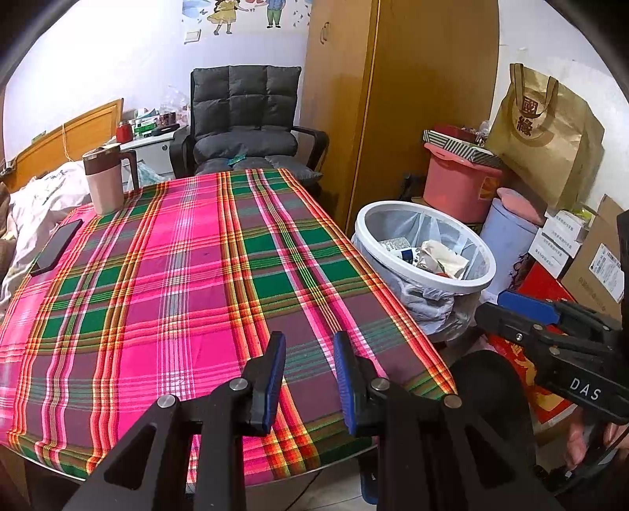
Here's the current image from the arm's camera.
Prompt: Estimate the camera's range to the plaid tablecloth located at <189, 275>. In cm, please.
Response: 24.4 centimeters

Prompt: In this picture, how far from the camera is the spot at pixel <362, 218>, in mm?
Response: 361 millimeters

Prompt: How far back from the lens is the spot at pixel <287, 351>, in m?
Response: 0.188 meters

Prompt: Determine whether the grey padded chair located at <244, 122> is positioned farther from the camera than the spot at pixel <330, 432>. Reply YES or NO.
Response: YES

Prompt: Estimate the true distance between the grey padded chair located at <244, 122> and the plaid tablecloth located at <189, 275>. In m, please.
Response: 0.827 meters

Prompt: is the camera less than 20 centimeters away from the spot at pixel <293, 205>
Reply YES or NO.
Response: NO

